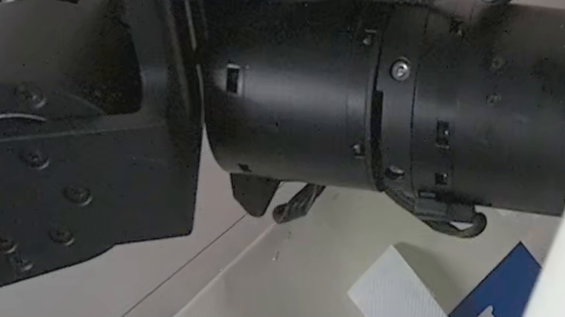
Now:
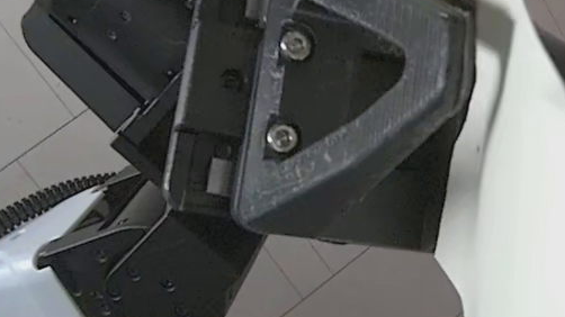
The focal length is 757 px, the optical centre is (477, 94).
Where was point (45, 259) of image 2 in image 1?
moved
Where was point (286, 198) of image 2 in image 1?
moved
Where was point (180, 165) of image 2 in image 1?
moved
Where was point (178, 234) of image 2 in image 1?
moved
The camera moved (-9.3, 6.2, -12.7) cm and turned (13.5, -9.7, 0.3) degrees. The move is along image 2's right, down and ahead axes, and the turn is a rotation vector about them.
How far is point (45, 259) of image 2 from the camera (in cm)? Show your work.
Match in image 1: it moved, so can't triangulate
Depth by eye ≈ 30.6 cm
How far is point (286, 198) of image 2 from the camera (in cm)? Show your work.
Match in image 1: it moved, so can't triangulate
Depth by eye ≈ 18.3 cm
